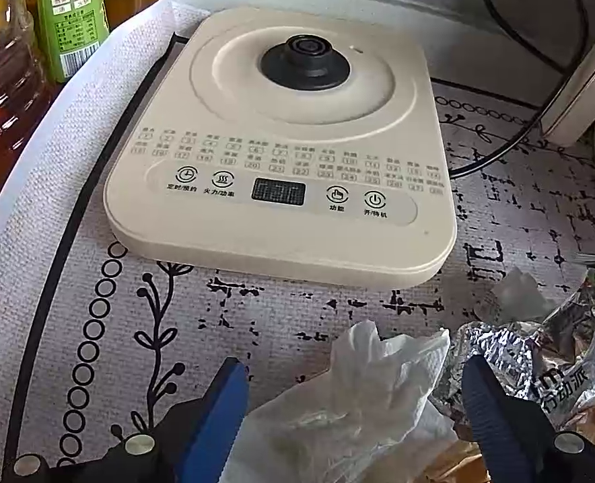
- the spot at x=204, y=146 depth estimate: 202 millimetres.
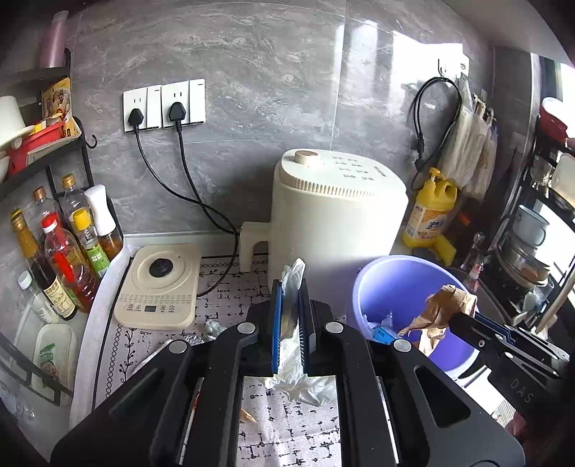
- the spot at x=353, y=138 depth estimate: 445 millimetres.
